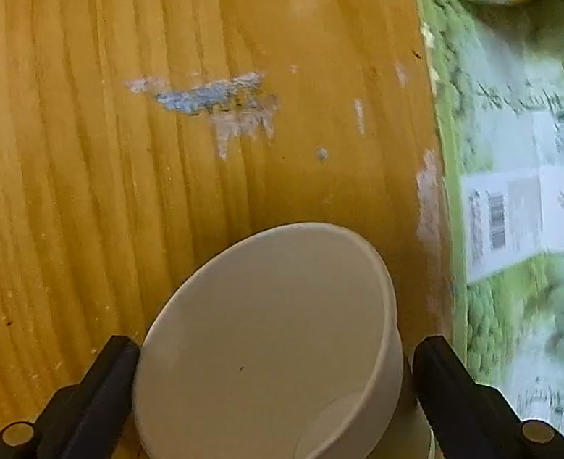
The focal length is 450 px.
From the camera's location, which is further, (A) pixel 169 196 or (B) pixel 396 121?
(B) pixel 396 121

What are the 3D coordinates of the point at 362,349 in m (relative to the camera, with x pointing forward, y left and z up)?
(0.081, -0.015, -0.023)

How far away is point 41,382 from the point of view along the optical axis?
0.120 m

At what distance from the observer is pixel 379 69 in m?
0.186

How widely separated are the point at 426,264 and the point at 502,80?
13.1cm

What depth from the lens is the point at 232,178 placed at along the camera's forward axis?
0.152 m

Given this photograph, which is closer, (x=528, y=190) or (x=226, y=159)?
(x=226, y=159)

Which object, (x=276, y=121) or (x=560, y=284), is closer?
(x=276, y=121)

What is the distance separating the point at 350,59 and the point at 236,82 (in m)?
0.056

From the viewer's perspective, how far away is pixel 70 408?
7.7 cm

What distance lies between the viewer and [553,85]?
23.9cm

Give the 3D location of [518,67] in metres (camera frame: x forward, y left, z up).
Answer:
(0.249, -0.156, 0.106)

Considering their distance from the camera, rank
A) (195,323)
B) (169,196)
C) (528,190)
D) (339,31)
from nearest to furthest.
(195,323), (169,196), (339,31), (528,190)

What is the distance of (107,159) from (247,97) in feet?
0.179

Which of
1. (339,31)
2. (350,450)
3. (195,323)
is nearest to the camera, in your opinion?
(350,450)

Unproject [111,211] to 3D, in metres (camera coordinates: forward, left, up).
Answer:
(0.131, 0.053, 0.006)

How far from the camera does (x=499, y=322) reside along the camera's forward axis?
24.4 cm

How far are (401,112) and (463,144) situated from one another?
0.158 ft

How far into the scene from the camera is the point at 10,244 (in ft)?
0.377

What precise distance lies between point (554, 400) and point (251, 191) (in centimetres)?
27.9

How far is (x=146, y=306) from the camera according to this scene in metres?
0.138

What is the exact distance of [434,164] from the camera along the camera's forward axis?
0.676 feet
